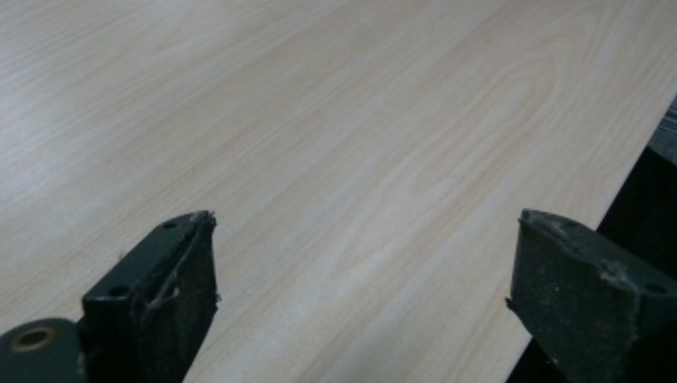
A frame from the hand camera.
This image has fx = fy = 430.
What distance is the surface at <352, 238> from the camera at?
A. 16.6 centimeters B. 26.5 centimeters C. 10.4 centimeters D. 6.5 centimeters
A
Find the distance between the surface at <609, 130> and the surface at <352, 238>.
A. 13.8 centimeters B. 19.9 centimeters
A
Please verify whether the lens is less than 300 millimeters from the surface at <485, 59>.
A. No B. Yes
B
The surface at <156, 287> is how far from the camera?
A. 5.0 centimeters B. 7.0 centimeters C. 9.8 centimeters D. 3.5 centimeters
B
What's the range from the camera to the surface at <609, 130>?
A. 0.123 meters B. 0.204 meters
B
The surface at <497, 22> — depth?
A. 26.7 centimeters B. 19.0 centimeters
A
